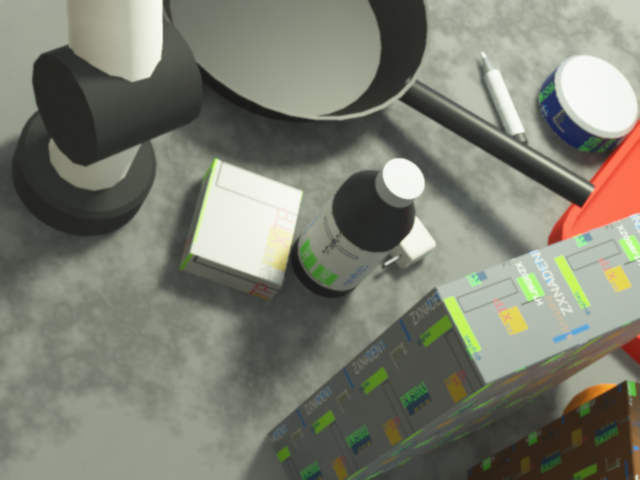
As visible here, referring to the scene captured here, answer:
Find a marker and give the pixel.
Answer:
(502, 101)

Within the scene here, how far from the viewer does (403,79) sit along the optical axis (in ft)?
3.188

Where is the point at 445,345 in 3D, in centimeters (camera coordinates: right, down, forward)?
(6.5, 5.5, 62.4)

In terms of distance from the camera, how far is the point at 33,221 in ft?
2.739

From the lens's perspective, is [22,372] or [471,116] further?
[471,116]

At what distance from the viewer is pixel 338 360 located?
0.878 metres

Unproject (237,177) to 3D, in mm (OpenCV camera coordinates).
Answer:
(-61, -46, 880)

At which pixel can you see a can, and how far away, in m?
(588, 104), 1.042 m

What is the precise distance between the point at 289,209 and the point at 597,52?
40.3cm

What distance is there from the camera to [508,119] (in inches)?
40.59

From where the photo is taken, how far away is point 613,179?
1.059 m

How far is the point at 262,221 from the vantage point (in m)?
0.872

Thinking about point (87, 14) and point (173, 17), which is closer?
point (87, 14)

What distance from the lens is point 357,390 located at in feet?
2.337

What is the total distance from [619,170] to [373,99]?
0.250 meters

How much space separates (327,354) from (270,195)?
124 mm

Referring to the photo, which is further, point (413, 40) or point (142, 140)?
point (413, 40)

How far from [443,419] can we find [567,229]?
0.355m

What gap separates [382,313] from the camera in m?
0.911
